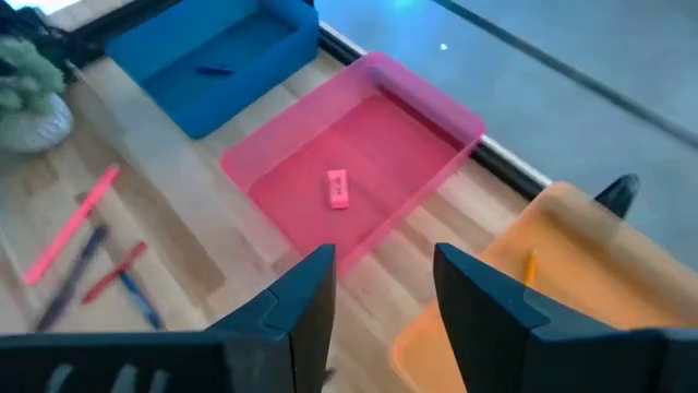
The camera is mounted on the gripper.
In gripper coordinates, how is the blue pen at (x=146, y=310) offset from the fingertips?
23.7 centimetres to the left, 19.2 centimetres down, 21.5 centimetres forward

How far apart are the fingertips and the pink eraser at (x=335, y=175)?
34.1 centimetres

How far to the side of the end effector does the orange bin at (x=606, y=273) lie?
26.2 centimetres to the right

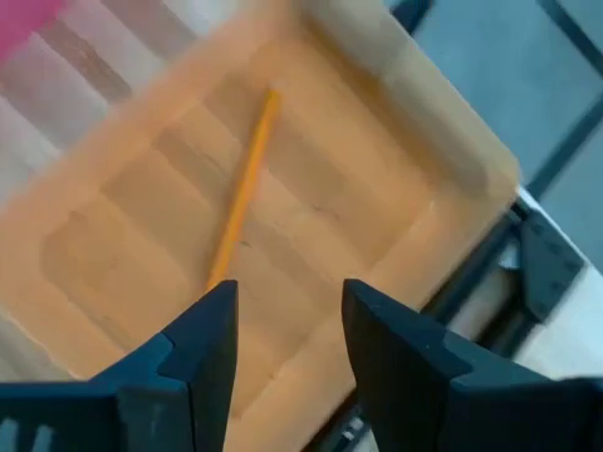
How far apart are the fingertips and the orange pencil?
16.9 centimetres

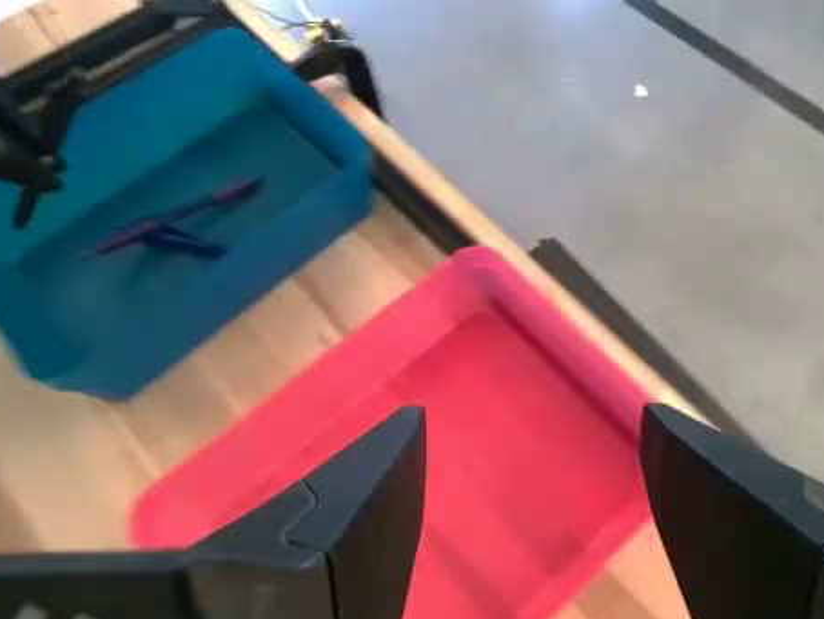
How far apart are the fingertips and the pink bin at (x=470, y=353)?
29.8 centimetres

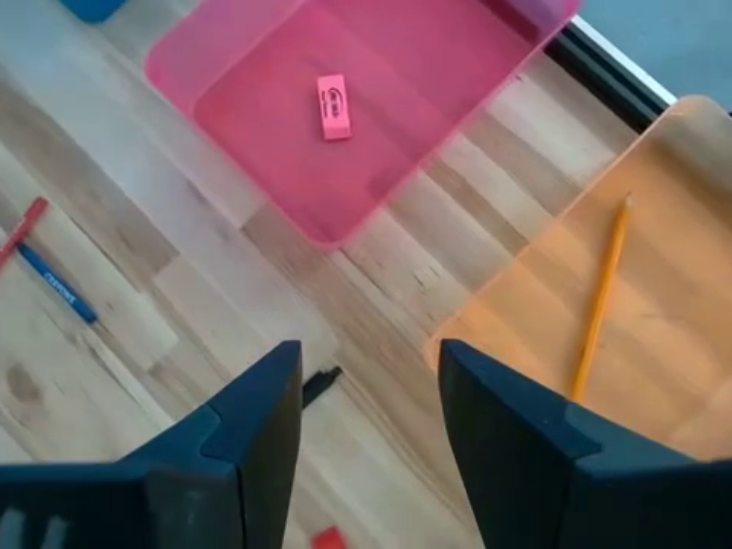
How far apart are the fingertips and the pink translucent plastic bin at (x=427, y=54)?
35.6 centimetres

